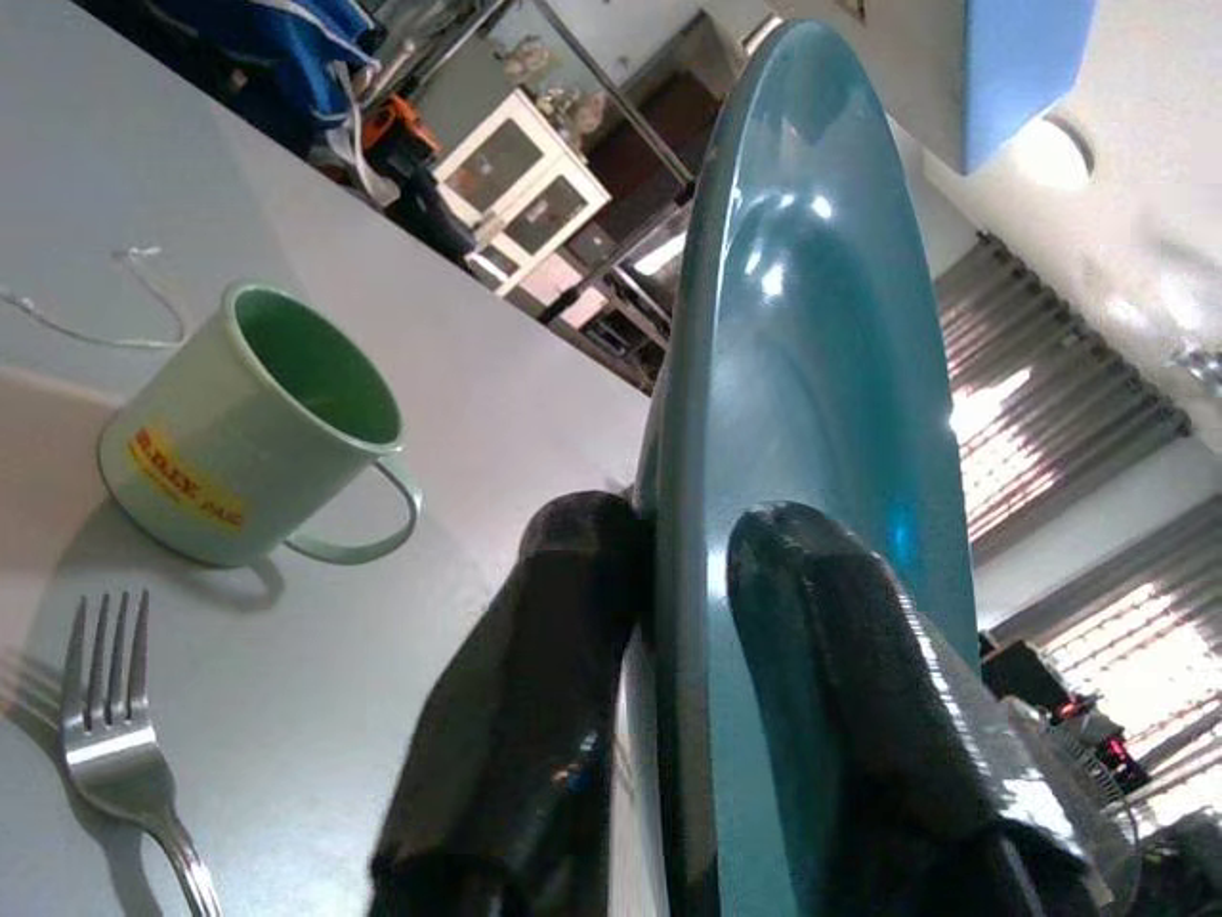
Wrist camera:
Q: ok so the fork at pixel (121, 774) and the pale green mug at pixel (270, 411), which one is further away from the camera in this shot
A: The pale green mug sits farther back.
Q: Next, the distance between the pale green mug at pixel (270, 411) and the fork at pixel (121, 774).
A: Approximately 11.5 cm.
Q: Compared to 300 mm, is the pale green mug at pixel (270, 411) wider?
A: no
